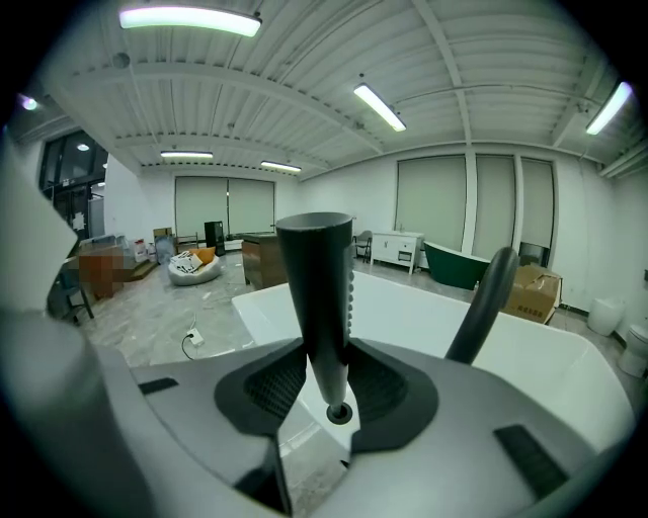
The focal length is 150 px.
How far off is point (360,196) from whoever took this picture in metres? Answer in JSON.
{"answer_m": 4.01}
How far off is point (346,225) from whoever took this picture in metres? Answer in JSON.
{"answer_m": 0.07}
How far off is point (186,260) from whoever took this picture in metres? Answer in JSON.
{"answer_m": 2.05}
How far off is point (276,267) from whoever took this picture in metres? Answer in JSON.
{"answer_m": 1.61}
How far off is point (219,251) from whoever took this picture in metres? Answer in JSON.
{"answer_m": 3.87}
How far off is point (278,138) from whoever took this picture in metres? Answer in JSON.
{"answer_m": 2.78}
